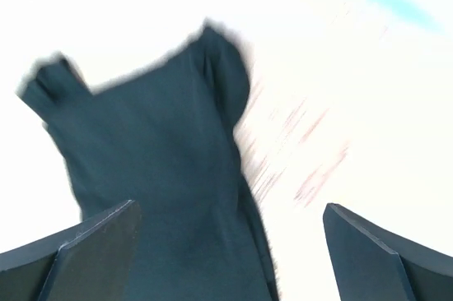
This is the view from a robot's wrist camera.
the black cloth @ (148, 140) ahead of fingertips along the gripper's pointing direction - 10 cm
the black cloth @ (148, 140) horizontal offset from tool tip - Left: 7 cm
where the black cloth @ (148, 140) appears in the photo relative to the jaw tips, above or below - Above
